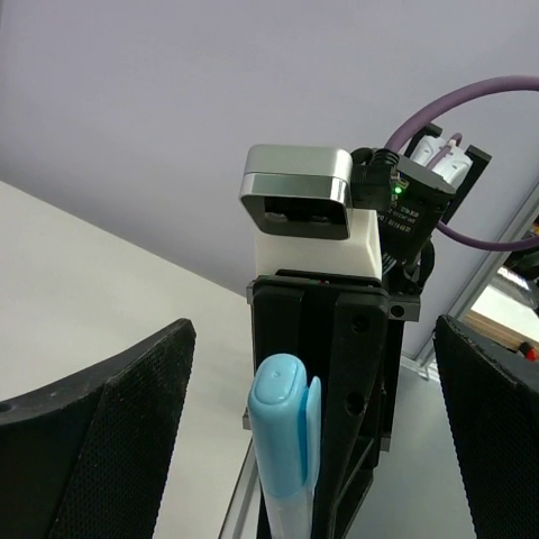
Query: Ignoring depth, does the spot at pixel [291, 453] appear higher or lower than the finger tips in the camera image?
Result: Lower.
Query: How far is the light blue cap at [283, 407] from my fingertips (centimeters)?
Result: 3.8 cm.
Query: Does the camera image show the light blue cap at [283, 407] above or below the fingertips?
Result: Below.
